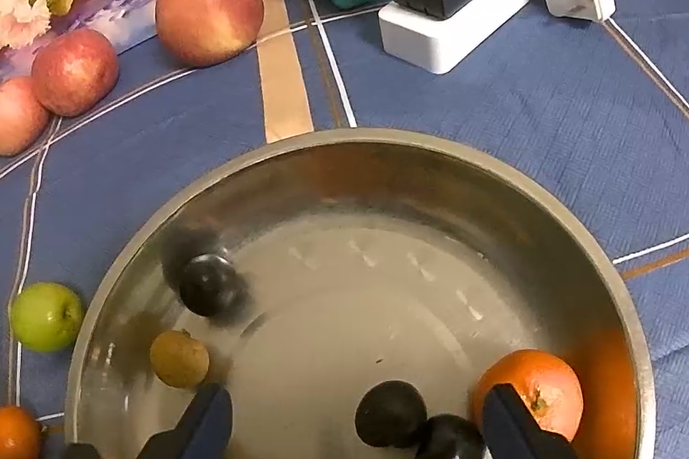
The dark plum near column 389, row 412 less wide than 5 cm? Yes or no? yes
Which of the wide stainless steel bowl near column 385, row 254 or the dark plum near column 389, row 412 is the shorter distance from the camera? the dark plum
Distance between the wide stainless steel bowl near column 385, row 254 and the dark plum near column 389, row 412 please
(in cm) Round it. 7 cm
